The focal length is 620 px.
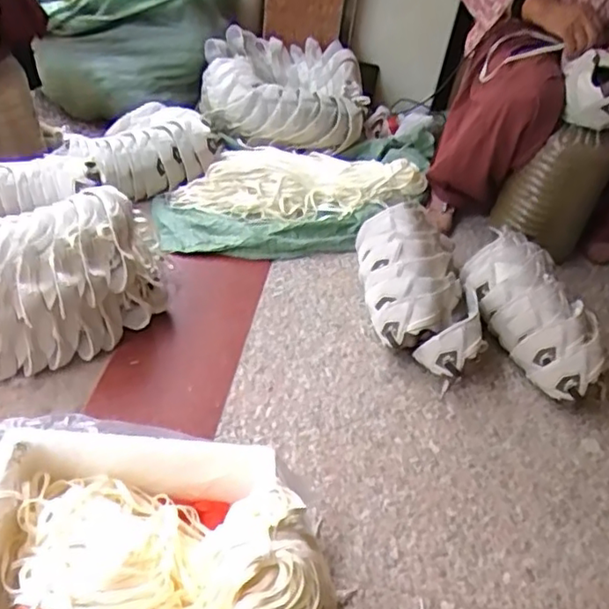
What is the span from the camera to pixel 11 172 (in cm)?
112.6

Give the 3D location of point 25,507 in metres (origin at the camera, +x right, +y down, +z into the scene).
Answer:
(-0.336, 0.245, 0.753)

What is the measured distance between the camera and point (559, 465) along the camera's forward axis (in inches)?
40.80

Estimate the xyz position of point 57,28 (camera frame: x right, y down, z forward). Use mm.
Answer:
(-743, -830, 1878)

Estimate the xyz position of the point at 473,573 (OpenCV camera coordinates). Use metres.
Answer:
(0.241, 0.382, 0.888)

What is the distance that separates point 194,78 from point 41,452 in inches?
47.12

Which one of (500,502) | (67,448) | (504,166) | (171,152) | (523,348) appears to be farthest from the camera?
(171,152)

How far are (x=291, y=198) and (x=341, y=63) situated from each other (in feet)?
1.32

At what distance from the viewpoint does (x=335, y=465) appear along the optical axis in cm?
99.2

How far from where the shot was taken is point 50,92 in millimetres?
1977

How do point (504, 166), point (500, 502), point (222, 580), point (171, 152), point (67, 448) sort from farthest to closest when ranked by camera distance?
point (171, 152)
point (504, 166)
point (500, 502)
point (67, 448)
point (222, 580)

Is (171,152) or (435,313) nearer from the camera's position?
(435,313)

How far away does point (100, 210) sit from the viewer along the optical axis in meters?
1.05

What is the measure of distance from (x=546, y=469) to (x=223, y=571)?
1.957 feet

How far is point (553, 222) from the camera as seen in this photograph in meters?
1.34

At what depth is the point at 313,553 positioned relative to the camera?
2.280ft

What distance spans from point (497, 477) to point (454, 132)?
74.9 cm

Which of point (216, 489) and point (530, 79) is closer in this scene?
point (216, 489)

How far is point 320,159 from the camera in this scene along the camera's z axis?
148.5 cm

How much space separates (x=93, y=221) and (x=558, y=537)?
881 mm

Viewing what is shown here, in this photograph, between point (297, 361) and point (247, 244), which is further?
point (247, 244)

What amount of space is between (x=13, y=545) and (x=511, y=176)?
3.705ft

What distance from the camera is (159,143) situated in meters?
1.43
